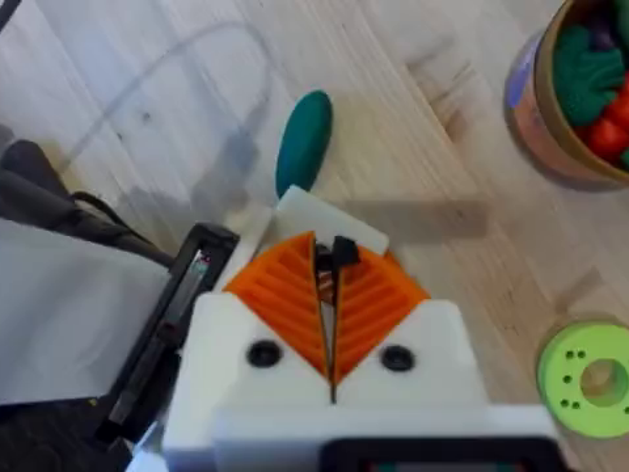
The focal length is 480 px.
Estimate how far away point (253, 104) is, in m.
0.387
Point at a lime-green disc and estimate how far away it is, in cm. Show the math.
Location: (606, 413)
Edges: (599, 323), (599, 437)
Size in pixels = 437 - 323 = 114 px
Physical size ≈ 8.8 cm
Depth = focal length × physical size / size in pixels = 480 × 8.8 / 114 = 37.1 cm
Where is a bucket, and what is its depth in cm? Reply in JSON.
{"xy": [561, 156], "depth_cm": 32.0}
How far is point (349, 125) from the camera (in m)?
0.386
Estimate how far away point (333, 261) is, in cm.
18.3
